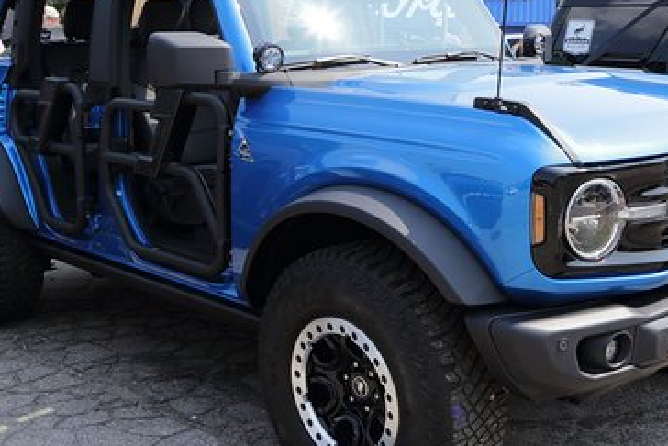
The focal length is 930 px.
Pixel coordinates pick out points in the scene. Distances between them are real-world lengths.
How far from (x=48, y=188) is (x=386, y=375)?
102 inches

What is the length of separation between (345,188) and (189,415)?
1529 mm

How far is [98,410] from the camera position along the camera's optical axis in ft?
13.6

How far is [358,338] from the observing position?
117 inches

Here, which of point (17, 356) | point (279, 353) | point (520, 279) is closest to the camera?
point (520, 279)

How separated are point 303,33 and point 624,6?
3169 millimetres

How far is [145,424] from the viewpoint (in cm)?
397

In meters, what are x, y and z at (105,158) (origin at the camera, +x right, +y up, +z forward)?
(-1.03, 0.29, 4.24)

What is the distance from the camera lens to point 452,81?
11.0ft

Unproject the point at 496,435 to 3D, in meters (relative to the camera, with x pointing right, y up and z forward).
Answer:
(0.51, -0.66, 2.87)

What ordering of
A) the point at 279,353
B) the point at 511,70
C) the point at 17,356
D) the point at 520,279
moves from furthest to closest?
the point at 17,356
the point at 511,70
the point at 279,353
the point at 520,279

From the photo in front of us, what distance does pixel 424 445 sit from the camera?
2803 millimetres

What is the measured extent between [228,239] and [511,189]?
4.51 feet

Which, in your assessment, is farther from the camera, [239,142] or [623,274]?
[239,142]

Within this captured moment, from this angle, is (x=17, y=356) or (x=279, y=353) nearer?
(x=279, y=353)

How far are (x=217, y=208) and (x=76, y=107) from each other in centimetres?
120

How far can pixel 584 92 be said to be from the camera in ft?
10.7

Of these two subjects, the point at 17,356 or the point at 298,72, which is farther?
the point at 17,356

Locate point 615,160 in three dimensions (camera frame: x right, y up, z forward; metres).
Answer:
(0.83, 0.18, 2.68)

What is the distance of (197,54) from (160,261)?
110 centimetres

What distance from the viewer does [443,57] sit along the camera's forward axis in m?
4.02

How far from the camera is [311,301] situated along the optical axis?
3.07 metres

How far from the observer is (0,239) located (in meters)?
4.97
